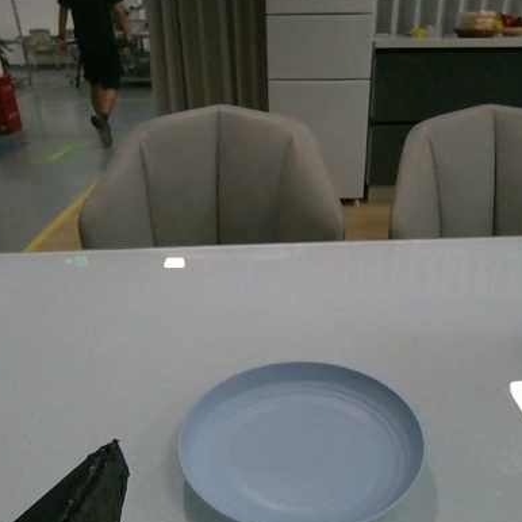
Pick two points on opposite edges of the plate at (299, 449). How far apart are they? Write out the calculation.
Physical size ≈ 19.2 cm
Edge pixels: (179, 450), (422, 450)
Size in the image = 422 - 179 = 243 px
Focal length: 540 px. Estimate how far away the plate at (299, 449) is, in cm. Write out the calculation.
Distance = focal length · physical size / size in the image = 540 · 19.2 / 243 = 42.7 cm
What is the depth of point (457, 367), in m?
0.556
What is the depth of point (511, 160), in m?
1.008
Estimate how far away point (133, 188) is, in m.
0.983
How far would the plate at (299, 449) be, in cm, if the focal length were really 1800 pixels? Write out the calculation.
Distance = focal length · physical size / size in the image = 1800 · 19.2 / 243 = 142.2 cm
